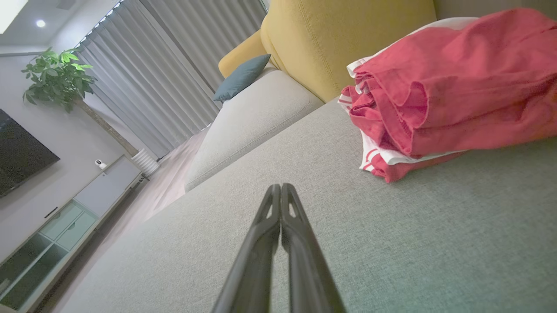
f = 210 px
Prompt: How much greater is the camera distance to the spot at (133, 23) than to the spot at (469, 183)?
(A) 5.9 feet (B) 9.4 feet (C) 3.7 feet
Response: B

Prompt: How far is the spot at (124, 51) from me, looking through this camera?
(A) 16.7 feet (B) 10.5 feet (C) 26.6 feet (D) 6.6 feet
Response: B

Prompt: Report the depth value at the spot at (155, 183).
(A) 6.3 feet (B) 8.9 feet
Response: B

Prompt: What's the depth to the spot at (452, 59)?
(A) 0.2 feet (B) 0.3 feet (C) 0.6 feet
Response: C

